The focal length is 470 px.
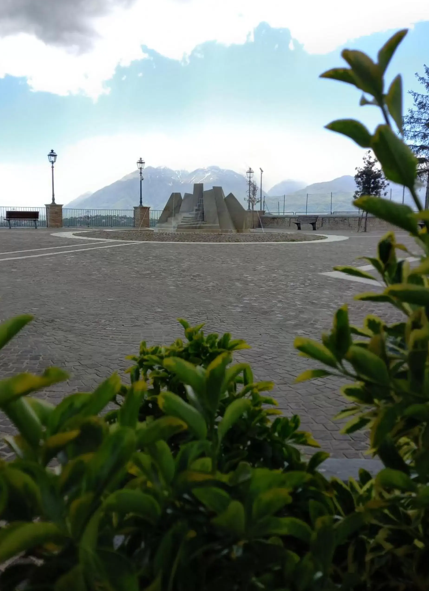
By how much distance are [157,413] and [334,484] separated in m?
0.46

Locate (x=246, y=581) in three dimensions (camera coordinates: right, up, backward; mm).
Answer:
(48, -432, -720)

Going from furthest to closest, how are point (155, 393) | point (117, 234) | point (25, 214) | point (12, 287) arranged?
point (25, 214), point (117, 234), point (12, 287), point (155, 393)

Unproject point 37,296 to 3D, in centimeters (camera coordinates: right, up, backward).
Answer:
(-305, -1, -807)

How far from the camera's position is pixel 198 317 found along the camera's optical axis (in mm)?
6537

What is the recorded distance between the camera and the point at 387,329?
3.46 feet

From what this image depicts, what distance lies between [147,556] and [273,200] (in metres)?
62.0

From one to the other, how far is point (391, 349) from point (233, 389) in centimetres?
41

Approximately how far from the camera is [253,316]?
6769 millimetres

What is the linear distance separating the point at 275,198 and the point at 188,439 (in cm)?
6243

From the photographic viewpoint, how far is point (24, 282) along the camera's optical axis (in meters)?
9.38

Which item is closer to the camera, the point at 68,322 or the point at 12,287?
the point at 68,322

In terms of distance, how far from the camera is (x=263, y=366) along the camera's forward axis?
4.74 meters

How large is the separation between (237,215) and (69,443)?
2940cm

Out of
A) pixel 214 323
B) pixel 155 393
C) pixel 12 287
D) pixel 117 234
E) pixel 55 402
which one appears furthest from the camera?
pixel 117 234

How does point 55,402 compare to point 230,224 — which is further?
point 230,224

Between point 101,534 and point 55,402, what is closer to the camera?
point 101,534

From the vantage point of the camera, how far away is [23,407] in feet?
2.21

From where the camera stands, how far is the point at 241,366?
1.01 m

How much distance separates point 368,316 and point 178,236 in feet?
75.9

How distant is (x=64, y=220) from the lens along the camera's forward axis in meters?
45.1

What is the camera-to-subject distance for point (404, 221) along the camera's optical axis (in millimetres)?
748

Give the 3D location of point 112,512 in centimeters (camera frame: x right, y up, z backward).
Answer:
(-14, -30, -65)
